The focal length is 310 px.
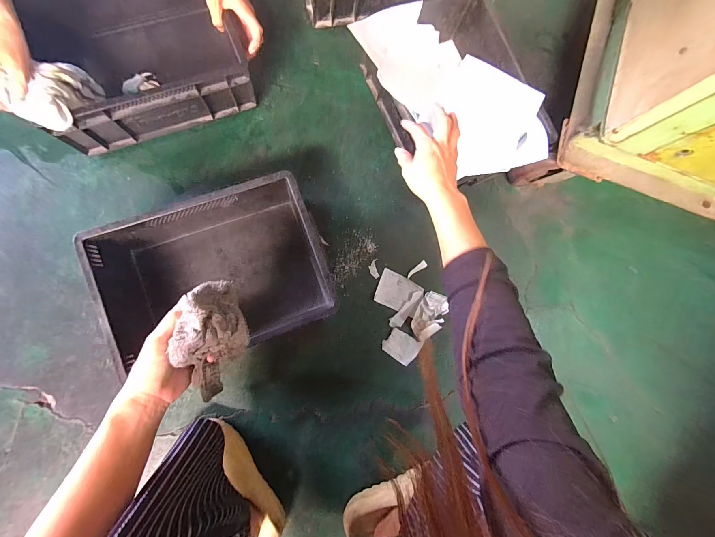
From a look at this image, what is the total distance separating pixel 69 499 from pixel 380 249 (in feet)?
1.74

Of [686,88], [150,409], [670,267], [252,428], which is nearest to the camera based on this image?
[150,409]

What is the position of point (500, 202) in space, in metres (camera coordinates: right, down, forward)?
(0.317, -0.147, 0.681)

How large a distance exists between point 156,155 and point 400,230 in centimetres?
50.2

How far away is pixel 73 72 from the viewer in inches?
19.50

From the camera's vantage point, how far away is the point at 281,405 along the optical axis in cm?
58.2

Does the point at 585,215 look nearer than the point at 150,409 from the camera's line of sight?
No

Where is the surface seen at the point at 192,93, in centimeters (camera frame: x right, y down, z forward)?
(-28.3, -30.0, 52.6)

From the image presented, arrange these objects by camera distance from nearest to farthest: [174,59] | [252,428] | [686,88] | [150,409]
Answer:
[150,409] < [686,88] < [252,428] < [174,59]

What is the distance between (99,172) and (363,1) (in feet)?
2.04

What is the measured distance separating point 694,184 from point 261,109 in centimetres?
81.9

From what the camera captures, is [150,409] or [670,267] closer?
[150,409]

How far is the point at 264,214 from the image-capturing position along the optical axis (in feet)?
1.96

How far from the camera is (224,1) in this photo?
50.9cm

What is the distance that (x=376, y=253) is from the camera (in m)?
0.63

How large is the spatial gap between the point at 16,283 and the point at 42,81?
1.108 feet

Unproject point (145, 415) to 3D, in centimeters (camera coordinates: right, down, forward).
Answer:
(-22.1, 15.3, 32.0)

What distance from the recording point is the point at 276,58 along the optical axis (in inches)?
25.25

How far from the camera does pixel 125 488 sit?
0.31m

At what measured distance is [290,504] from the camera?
579 mm

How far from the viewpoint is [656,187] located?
569 mm

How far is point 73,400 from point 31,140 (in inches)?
18.86
